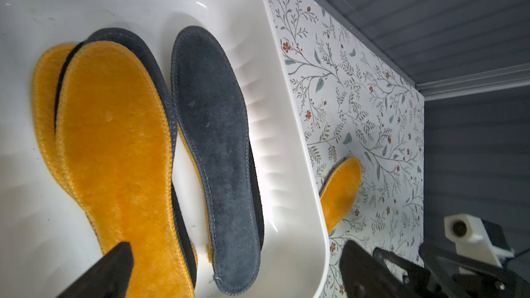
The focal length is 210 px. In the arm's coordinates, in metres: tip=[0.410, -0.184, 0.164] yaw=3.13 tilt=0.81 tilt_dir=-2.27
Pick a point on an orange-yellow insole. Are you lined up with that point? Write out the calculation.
Orange-yellow insole: at (340, 191)
Where the gripper would land if it went straight down: (168, 208)
Offset right in the picture ≈ 0.302 m
Offset up in the picture ≈ -0.013 m (measured in the arm's xy plane; from this camera angle, the point appears above the landing spot)
Picture right, in the arm's axes = (cos(yaw), sin(yaw)) = (cos(3.13), sin(3.13)) = (-1.000, 0.012)
Picture up, in the arm's axes = (-sin(yaw), cos(yaw)) = (-0.012, -1.000)
Move = offset right × picture right + offset up × picture up = 0.302 × (-1.000, 0.012) + (-0.013) × (-0.012, -1.000) = (-0.302, 0.017) m
Goal = tip + move = (0.410, -0.184) + (-0.302, 0.017) = (0.108, -0.167) m
Distance to move = √((-0.302)² + 0.017²) = 0.302 m
Lined up (within 0.02 m)? 0.302 ≥ 0.02, so no
